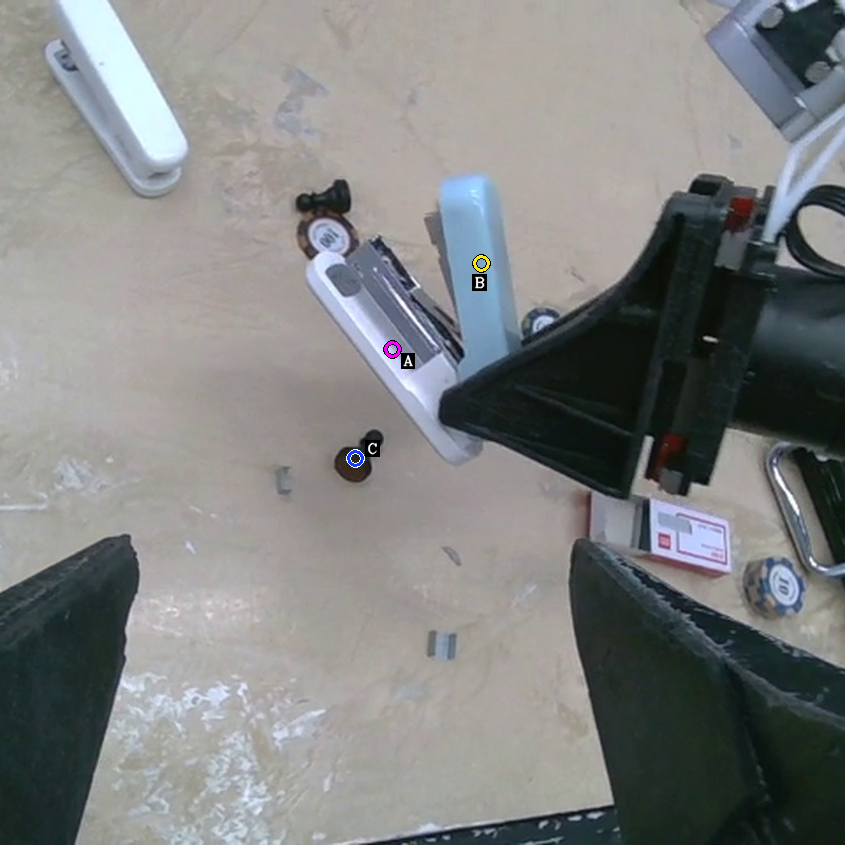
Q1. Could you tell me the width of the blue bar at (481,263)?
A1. 2.3 cm.

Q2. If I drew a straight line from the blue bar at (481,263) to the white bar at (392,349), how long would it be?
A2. 5.2 cm.

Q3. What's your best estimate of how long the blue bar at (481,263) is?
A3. 6.8 cm.

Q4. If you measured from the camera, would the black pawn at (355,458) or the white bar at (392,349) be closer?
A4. The white bar.

